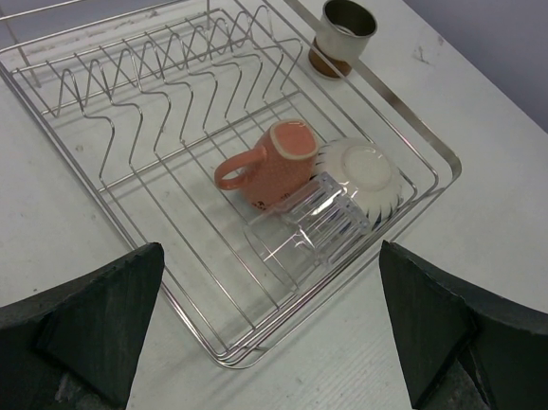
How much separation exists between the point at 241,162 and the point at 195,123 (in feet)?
0.475

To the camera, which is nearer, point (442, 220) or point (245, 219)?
point (245, 219)

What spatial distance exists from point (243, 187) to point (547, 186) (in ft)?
1.606

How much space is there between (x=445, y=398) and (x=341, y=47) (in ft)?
1.549

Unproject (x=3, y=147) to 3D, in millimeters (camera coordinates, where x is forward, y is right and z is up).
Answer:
(381, -274, 58)

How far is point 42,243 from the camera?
0.348 m

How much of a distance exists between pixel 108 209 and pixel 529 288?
1.647 feet

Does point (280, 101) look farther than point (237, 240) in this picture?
Yes

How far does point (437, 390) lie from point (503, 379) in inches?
1.30

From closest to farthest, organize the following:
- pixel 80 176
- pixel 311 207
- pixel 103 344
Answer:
pixel 103 344 → pixel 311 207 → pixel 80 176

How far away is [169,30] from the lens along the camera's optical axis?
0.503 metres

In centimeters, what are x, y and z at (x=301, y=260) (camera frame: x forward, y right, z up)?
(39.8, 3.0, -6.0)

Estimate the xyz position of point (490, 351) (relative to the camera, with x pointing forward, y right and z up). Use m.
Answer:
(0.073, 0.044, -0.030)

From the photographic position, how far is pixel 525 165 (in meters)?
0.561

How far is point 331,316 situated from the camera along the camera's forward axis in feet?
1.244

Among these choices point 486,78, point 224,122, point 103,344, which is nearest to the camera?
point 103,344

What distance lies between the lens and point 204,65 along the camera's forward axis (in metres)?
0.492

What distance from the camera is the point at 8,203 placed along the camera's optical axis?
35.8cm

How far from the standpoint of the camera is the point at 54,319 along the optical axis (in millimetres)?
82

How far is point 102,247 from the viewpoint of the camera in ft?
1.176

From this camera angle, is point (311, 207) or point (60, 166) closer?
point (311, 207)

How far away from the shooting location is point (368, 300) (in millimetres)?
396

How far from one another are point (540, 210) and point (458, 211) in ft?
0.493
